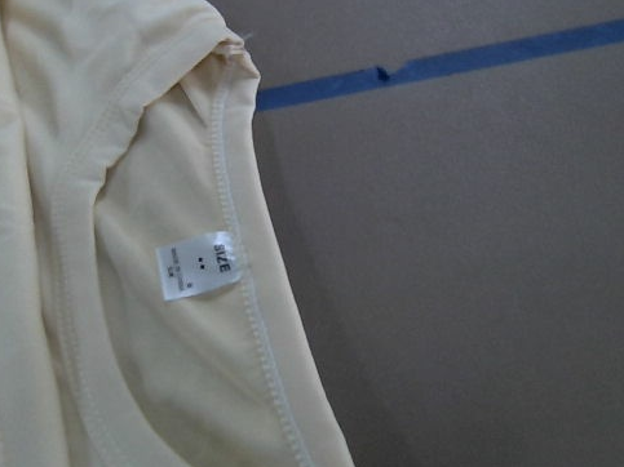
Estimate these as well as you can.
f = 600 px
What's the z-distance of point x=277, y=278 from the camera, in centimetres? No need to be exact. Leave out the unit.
19
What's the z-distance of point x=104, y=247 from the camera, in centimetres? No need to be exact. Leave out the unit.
21
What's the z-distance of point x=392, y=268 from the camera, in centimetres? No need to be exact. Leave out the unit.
20
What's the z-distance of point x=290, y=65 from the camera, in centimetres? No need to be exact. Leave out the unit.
24
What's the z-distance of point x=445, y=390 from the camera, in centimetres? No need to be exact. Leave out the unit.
19
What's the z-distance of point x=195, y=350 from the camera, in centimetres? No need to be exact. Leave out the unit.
19
